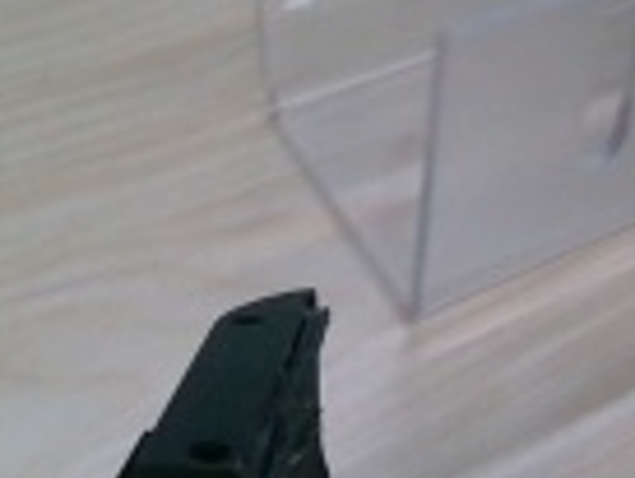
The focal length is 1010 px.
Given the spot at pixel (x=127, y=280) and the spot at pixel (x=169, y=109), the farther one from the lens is the spot at pixel (x=169, y=109).
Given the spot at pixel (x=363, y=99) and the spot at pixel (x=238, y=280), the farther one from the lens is the spot at pixel (x=363, y=99).
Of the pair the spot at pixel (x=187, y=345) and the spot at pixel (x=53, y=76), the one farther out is the spot at pixel (x=53, y=76).
